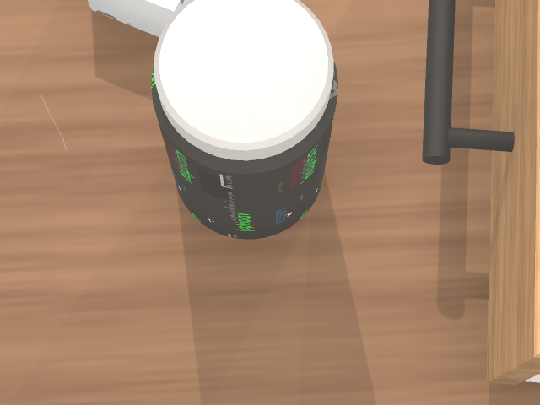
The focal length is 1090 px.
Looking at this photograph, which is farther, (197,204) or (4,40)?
(4,40)

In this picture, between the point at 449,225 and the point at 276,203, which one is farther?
the point at 449,225

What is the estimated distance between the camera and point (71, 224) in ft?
1.557

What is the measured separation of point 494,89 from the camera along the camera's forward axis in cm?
48.0

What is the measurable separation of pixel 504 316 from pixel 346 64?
0.466 ft

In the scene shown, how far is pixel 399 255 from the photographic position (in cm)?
47.2

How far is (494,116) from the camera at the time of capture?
474 mm

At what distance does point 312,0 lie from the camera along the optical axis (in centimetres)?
50.3

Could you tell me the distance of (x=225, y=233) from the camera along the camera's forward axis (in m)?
0.462

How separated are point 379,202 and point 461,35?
89 mm

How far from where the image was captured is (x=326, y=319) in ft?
1.522

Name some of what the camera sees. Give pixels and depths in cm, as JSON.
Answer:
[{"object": "jar", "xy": [245, 111], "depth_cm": 35.8}]

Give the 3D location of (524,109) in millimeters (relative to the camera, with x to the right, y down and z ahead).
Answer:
(97, -36, 414)

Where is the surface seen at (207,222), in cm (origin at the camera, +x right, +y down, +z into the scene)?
(-2.7, 0.8, 45.9)

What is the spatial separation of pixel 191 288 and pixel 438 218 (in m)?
0.112

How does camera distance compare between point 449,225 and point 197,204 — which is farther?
point 449,225

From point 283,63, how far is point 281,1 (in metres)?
0.023

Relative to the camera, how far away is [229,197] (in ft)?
1.330
